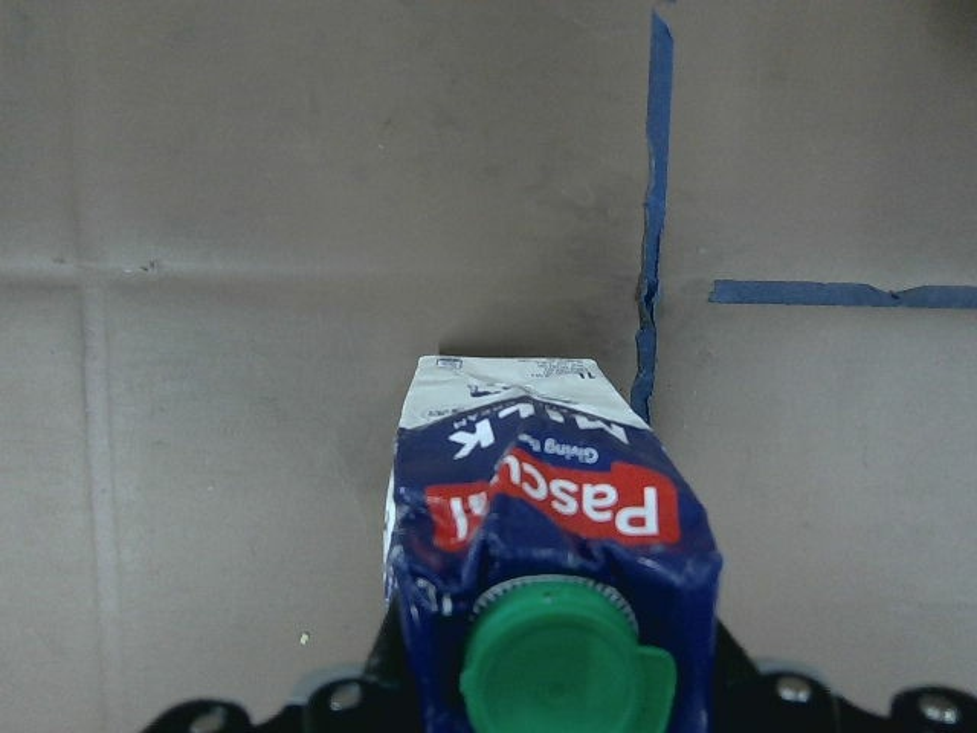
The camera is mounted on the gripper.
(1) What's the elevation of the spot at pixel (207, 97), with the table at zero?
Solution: It's 0.0 centimeters up.
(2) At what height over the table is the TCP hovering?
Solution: I'd estimate 15.7 centimeters.
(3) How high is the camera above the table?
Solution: The camera is at 30.5 centimeters.
